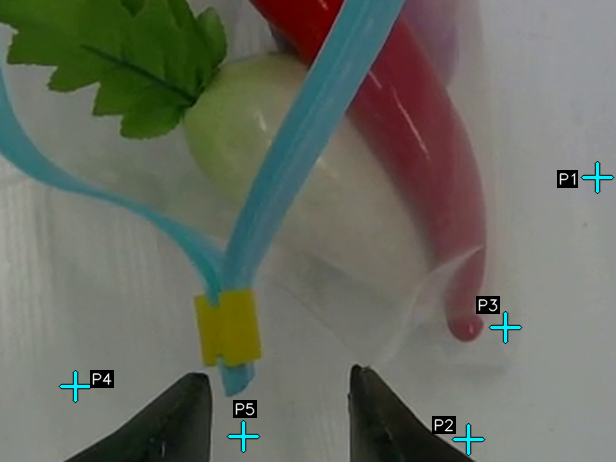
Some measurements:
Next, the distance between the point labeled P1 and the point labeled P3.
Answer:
75 millimetres
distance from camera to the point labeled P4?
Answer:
263 millimetres
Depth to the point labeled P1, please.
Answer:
297 millimetres
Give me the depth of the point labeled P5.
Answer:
265 millimetres
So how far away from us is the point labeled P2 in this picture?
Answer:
271 millimetres
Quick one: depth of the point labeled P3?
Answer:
282 millimetres
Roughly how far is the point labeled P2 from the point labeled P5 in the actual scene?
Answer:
88 millimetres
